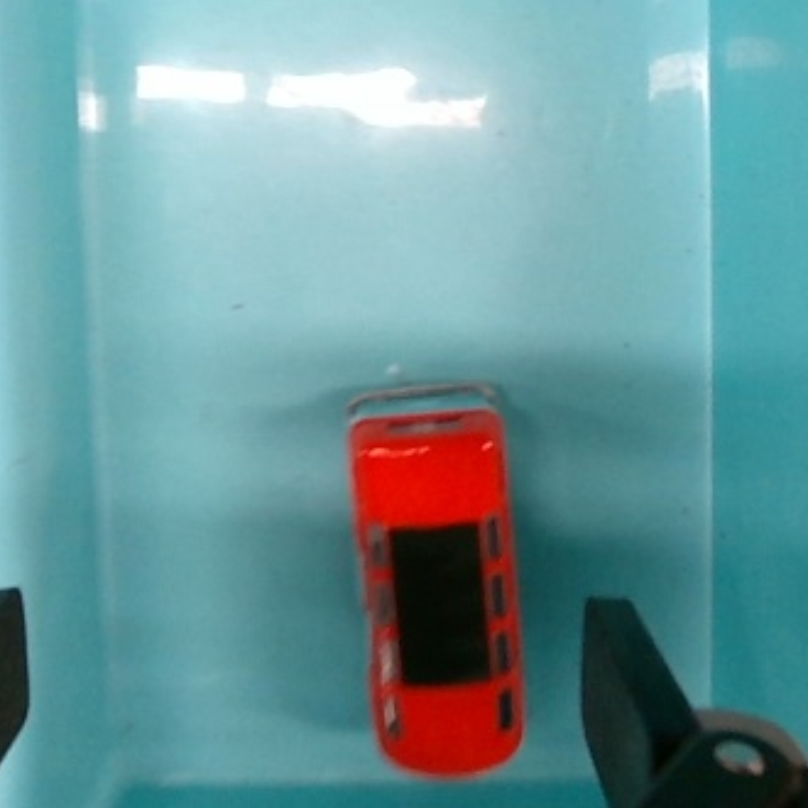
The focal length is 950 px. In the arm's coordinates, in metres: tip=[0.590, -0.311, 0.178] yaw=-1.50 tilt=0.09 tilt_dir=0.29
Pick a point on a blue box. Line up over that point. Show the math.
Blue box: pixel (317, 99)
Where the gripper would land: (344, 463)
Error right in the image ≈ -0.010 m
Error up in the image ≈ 0.116 m
Image right, in the arm's axes = (cos(yaw), sin(yaw)) = (cos(-1.50), sin(-1.50)) = (0.071, -0.997)
Image up, in the arm's axes = (-sin(yaw), cos(yaw)) = (0.997, 0.071)
Move = error right × image right + error up × image up = -0.010 × (0.071, -0.997) + 0.116 × (0.997, 0.071) = (0.115, 0.018) m
Target = tip + move = (0.590, -0.311) + (0.115, 0.018) = (0.705, -0.293) m
Length of the move = √(0.115² + 0.018²) = 0.116 m
Lined up before the move (within 0.02 m)? 0.116 ≥ 0.02, so no
